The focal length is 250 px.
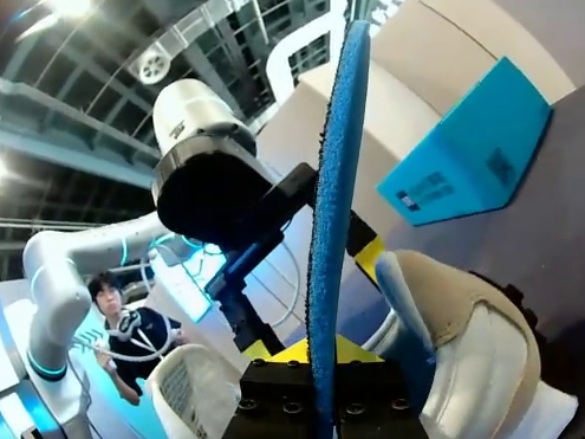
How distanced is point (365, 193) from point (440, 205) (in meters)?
1.364

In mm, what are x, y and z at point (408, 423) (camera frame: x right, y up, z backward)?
(31, -58, -47)

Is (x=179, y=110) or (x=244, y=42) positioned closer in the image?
(x=179, y=110)

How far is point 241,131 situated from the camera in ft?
0.761

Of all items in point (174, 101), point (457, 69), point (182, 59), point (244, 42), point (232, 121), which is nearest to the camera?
point (232, 121)

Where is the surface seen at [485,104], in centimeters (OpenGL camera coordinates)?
(26.5, 17.7, -25.0)

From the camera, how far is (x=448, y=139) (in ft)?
0.840

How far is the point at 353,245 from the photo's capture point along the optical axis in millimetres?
143

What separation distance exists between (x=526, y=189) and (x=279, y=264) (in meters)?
1.893

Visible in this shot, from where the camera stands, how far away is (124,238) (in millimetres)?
504

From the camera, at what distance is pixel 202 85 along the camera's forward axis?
0.279m

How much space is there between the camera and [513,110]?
24.7cm

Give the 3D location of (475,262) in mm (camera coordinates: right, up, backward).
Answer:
(205, -44, -223)

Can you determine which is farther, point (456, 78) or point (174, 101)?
point (456, 78)

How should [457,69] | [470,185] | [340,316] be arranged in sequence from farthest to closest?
[457,69] > [340,316] > [470,185]

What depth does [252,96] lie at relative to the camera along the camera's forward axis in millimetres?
5863

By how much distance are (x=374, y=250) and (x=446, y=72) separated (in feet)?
7.009

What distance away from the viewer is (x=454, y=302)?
8.1 cm

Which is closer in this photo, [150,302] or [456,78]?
[456,78]

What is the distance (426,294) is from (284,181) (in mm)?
119

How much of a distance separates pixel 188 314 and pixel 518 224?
6.938ft

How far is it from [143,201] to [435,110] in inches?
248.42

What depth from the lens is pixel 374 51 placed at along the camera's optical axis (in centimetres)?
173.8
